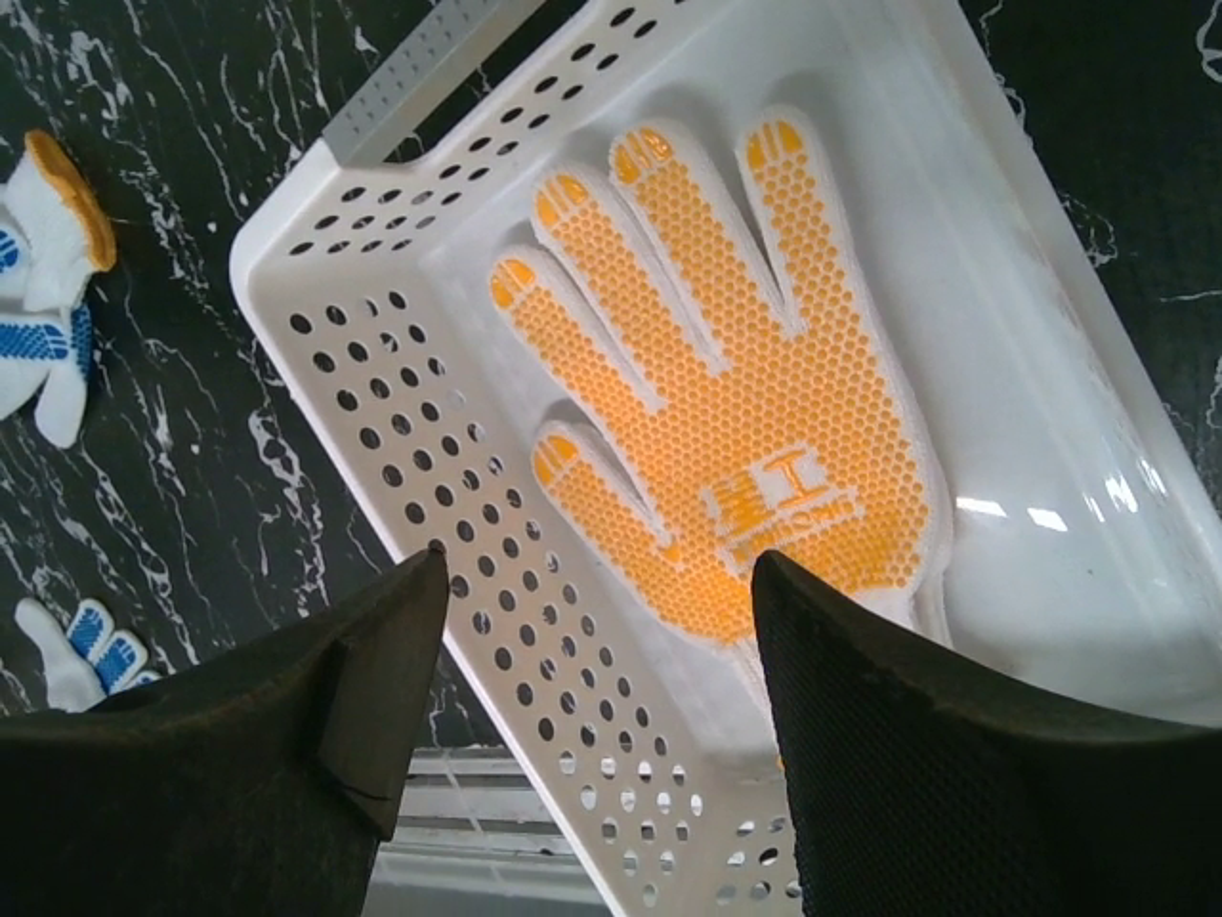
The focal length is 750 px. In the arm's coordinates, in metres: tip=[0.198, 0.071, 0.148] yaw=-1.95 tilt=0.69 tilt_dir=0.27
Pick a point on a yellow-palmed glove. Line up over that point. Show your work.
Yellow-palmed glove: pixel (745, 392)
Spot straight below the gripper: (762, 421)
Offset right in the picture ≈ -0.006 m
Offset up in the picture ≈ 0.009 m
Picture right, in the arm's axes = (cos(yaw), sin(yaw)) = (cos(-1.95), sin(-1.95)) = (-0.370, -0.929)
Picture up, in the arm's axes = (-sin(yaw), cos(yaw)) = (0.929, -0.370)
Move = offset right · picture right + offset up · picture up = -0.006 · (-0.370, -0.929) + 0.009 · (0.929, -0.370) = (0.011, 0.002) m
Goal = tip + move = (0.198, 0.071) + (0.011, 0.002) = (0.209, 0.073) m
Distance to move = √(0.011² + 0.002²) = 0.011 m
Already lined up (within 0.02 m)? 0.011 < 0.02, so yes
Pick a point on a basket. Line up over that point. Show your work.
Basket: pixel (1083, 514)
Spot straight below the gripper: (762, 421)
Offset right in the picture ≈ 0.099 m
Offset up in the picture ≈ -0.022 m
Picture right, in the arm's axes = (cos(yaw), sin(yaw)) = (cos(-1.95), sin(-1.95)) = (-0.370, -0.929)
Picture up, in the arm's axes = (-sin(yaw), cos(yaw)) = (0.929, -0.370)
Move = offset right · picture right + offset up · picture up = 0.099 · (-0.370, -0.929) + (-0.022) · (0.929, -0.370) = (-0.057, -0.084) m
Goal = tip + move = (0.198, 0.071) + (-0.057, -0.084) = (0.141, -0.013) m
Distance to move = √((-0.057)² + (-0.084)²) = 0.102 m
Already lined up (within 0.02 m)? 0.102 ≥ 0.02, so no
